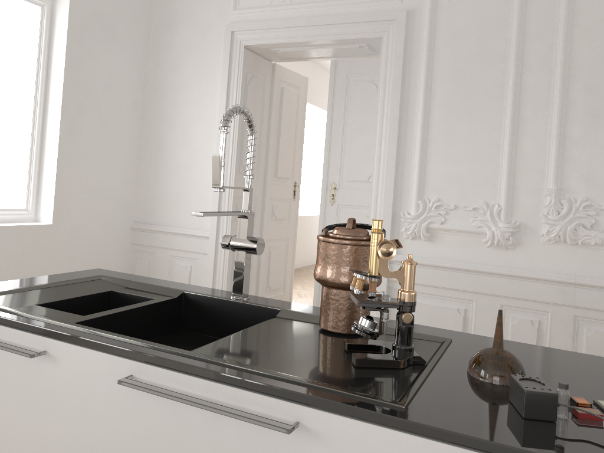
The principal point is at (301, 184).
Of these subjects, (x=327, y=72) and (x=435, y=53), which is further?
(x=327, y=72)

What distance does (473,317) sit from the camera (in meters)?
3.55

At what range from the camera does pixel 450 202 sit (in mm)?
3646

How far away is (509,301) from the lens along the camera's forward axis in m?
3.45

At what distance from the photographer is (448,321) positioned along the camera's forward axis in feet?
11.8

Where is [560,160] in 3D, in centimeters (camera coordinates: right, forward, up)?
(167, 336, 16)

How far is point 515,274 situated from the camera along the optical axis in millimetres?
3409

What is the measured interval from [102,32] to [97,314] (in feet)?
11.9

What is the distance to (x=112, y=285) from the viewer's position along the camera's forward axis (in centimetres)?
167

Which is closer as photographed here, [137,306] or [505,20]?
[137,306]

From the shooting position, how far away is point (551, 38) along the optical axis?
3.42m

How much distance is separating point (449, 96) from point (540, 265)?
50.6 inches

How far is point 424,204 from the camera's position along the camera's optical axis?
12.2 ft

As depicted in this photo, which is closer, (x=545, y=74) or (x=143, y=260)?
(x=545, y=74)

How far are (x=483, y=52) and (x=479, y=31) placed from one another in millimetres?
154

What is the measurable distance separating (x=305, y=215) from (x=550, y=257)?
5.21 metres

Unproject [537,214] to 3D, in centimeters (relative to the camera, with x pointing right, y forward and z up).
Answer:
(154, 341, -19)

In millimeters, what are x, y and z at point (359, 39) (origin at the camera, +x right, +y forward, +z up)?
(443, 4018, 1122)

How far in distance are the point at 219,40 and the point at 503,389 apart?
4.05m

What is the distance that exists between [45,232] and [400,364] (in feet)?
11.9

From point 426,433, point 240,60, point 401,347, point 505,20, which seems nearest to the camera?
point 426,433

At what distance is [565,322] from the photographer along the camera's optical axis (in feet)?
10.9

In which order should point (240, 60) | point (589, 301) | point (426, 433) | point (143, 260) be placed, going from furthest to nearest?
point (143, 260) > point (240, 60) > point (589, 301) > point (426, 433)
